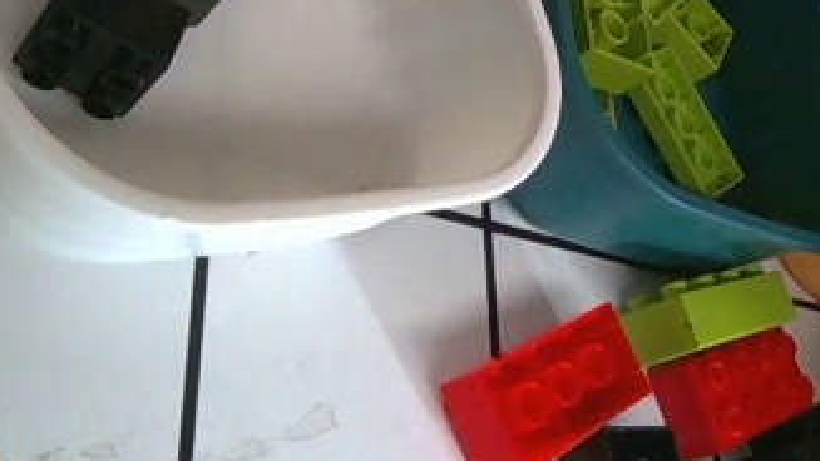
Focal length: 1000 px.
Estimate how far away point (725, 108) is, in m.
0.434
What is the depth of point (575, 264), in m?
0.352
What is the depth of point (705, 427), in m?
0.332
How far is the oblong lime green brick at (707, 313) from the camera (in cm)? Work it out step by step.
True size ≈ 2.2 cm
Opposite edges: (697, 280), (718, 344)
Size in pixels = sqrt((718 - 697)^2 + (344 - 280)^2) = 67 px
Depth = focal length * true size / size in pixels = 1000 * 2.2 / 67 = 32.8 cm
